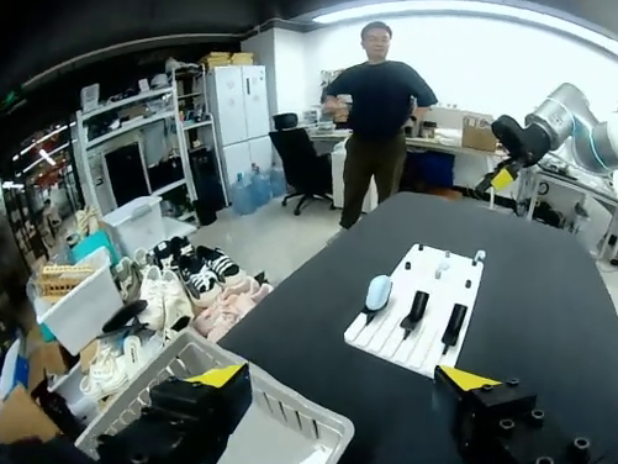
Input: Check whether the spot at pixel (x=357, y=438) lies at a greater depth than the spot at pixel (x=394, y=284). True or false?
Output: false
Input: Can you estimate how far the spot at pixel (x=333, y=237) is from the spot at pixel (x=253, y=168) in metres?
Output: ~1.68m
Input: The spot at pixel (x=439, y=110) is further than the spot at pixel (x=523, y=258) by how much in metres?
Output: ~2.11m
